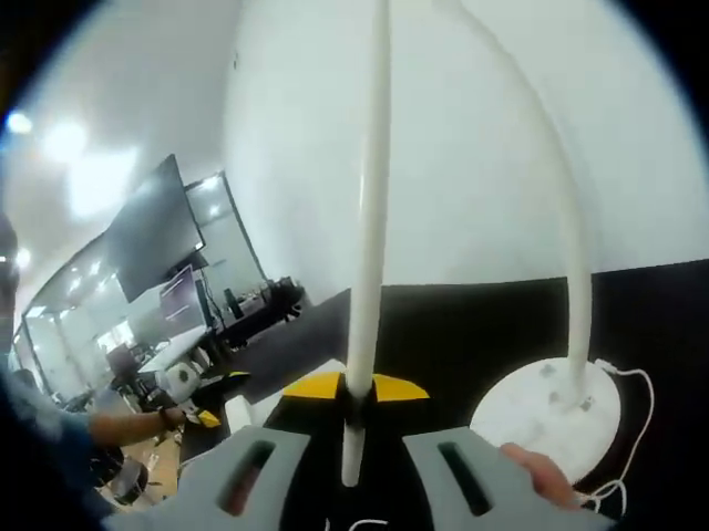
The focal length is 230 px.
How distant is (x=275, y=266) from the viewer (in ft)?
6.575

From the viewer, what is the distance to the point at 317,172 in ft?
2.630

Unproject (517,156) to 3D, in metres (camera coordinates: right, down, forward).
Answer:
(0.265, -0.183, 0.284)

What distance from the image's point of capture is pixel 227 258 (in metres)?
2.492

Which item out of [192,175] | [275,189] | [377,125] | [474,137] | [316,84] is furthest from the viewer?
[192,175]

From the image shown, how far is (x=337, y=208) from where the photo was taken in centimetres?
80.7

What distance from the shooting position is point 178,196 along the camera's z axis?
0.581 meters

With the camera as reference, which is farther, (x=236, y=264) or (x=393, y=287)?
(x=236, y=264)

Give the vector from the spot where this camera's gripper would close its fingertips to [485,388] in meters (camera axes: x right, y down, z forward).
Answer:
(0.130, 0.077, 0.075)

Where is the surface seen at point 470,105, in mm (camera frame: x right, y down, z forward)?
(200, -285, 301)

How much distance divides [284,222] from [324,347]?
1004mm

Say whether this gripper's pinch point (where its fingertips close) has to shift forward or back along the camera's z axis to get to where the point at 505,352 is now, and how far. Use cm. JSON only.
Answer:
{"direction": "forward", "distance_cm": 10.9}

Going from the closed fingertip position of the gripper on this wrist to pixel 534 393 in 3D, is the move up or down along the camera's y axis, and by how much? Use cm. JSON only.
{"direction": "down", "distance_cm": 6.0}

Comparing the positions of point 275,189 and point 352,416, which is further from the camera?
point 275,189

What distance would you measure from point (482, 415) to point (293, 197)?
3.658ft

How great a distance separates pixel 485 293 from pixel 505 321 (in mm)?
114

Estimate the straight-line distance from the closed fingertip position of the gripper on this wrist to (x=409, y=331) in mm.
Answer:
304

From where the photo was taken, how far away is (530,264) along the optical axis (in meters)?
0.349

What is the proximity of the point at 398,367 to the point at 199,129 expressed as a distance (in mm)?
2395

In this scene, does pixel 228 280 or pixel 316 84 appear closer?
pixel 316 84

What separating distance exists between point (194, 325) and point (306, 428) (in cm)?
87.8

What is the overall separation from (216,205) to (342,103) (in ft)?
8.339

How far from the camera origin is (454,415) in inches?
7.54

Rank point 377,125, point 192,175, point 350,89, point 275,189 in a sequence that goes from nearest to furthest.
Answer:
1. point 377,125
2. point 350,89
3. point 275,189
4. point 192,175

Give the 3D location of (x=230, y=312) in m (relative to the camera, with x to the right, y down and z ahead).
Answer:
(-0.962, 0.343, 1.599)

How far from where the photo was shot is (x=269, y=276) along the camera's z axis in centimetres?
245.4

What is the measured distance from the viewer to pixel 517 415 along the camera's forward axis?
0.136m
